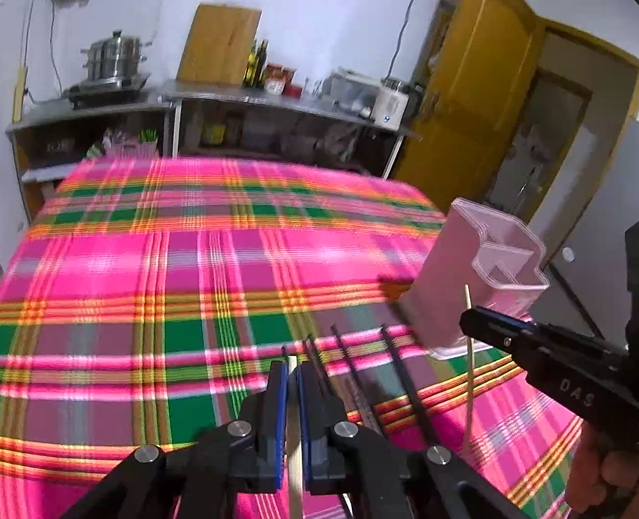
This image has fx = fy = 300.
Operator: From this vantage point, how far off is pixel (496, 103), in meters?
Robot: 1.44 metres.
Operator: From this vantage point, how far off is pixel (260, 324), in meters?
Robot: 0.27 metres.
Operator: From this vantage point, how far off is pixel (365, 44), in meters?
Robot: 1.36 metres.
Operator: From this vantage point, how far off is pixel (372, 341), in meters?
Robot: 0.29 metres.
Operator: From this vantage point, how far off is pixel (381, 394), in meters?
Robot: 0.24 metres.
